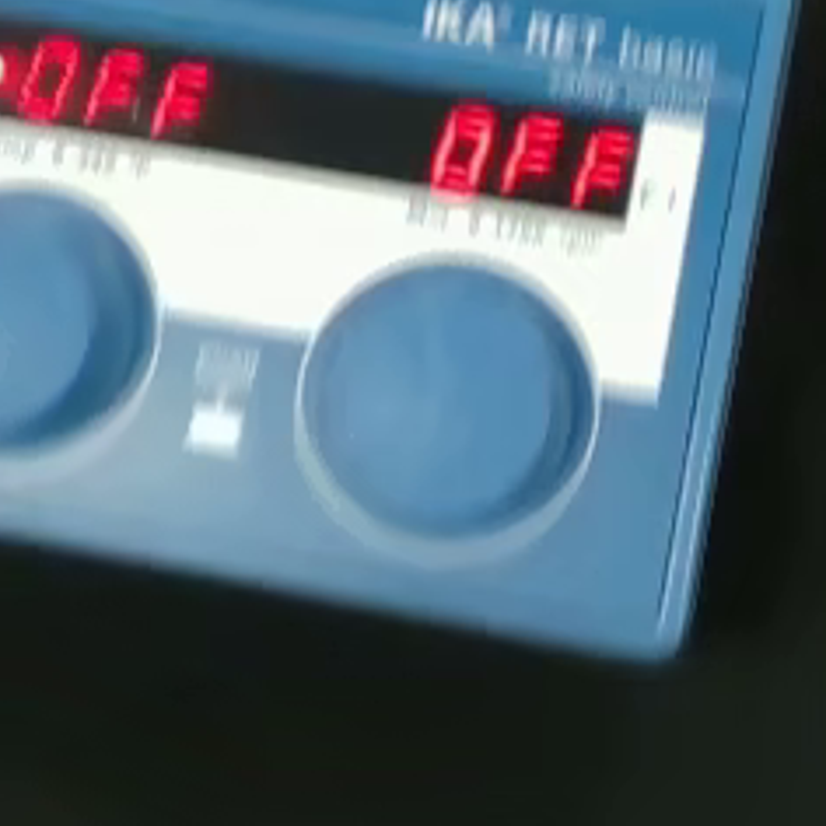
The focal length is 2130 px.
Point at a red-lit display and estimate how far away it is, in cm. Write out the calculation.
Pixel: (453, 145)
Endpoints: (279, 162), (294, 72)
Apparent size = √((294 − 279)² + (162 − 72)²) = 91 px
Real size ≈ 1.3 cm
Depth = focal length × real size / apparent size = 2130 × 1.3 / 91 = 30.4 cm
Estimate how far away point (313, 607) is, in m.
0.318
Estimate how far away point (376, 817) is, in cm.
30.3
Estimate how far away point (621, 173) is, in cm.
29.4
